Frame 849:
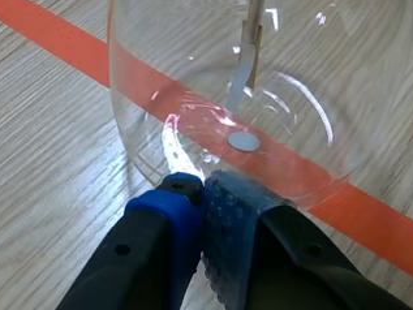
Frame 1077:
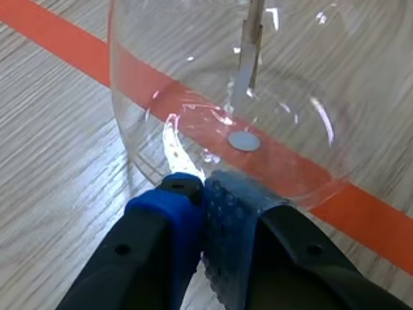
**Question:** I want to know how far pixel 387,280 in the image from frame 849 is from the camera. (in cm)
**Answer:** 17 cm

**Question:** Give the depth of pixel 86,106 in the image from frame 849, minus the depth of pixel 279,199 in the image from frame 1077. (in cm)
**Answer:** 8 cm

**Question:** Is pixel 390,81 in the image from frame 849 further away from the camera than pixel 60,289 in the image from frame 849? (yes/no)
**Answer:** yes

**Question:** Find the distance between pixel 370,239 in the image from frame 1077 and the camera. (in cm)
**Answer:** 18 cm

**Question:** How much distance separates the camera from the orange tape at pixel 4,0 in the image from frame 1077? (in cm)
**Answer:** 25 cm

